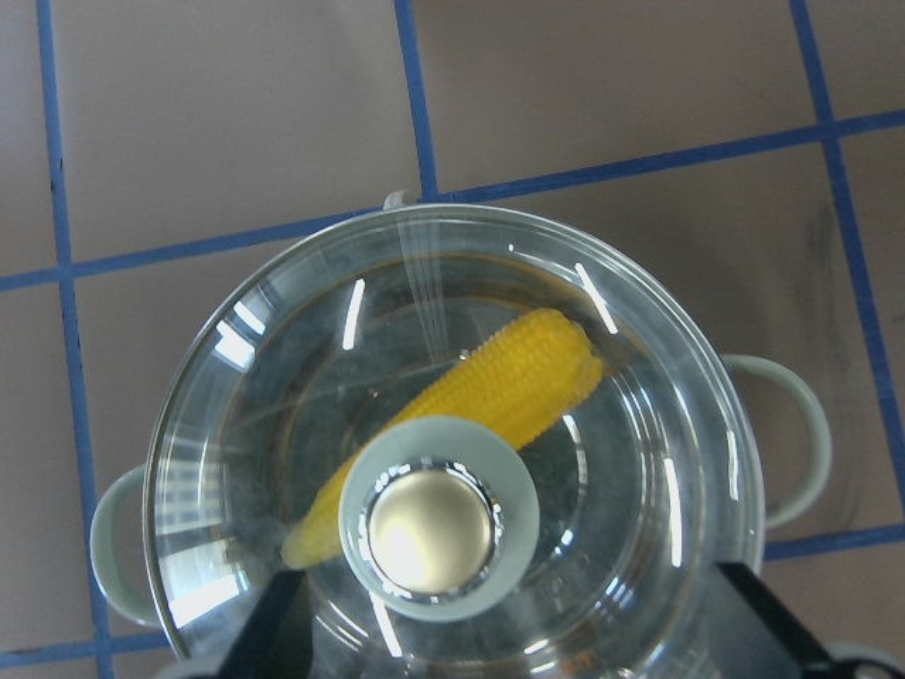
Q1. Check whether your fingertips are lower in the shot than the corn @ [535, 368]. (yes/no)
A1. Yes.

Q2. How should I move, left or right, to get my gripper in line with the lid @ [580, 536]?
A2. Hmm, right.

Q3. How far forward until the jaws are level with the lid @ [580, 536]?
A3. I'd say 6.2 in.

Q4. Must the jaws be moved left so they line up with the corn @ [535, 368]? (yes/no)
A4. No.

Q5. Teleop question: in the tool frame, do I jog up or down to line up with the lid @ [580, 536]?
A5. Go down.

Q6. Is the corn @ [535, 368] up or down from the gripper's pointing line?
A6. Shift up.

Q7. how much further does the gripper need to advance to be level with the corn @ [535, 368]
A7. Looks like 5.4 in.

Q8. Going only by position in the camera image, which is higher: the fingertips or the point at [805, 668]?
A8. The fingertips are higher in the camera image.

